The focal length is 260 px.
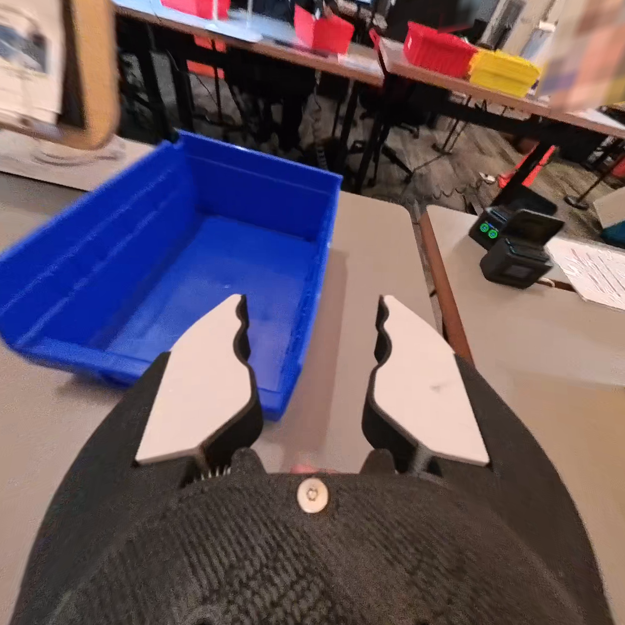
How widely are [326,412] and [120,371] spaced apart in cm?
17.6

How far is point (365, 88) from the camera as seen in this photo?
1572 millimetres

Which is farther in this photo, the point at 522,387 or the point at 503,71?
the point at 503,71

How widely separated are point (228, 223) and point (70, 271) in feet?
0.710

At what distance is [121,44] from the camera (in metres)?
1.368

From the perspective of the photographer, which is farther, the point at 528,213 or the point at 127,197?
the point at 528,213

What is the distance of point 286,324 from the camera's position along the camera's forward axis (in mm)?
307

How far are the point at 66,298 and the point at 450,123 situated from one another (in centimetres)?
447.0

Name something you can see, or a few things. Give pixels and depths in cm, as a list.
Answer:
- blue bin (254, 189): 36.4 cm

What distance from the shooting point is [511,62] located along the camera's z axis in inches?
44.98

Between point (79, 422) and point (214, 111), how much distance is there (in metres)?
2.878

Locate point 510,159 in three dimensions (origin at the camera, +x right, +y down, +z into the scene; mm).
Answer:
(2417, -1876, 3205)

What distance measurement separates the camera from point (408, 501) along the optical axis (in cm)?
4.9

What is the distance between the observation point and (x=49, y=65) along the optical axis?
0.262 meters

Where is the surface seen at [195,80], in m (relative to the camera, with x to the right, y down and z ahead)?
(-1.145, -2.272, 2.565)

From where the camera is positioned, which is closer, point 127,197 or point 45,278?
point 45,278

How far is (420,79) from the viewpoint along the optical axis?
1168mm

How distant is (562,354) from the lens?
13.48 inches
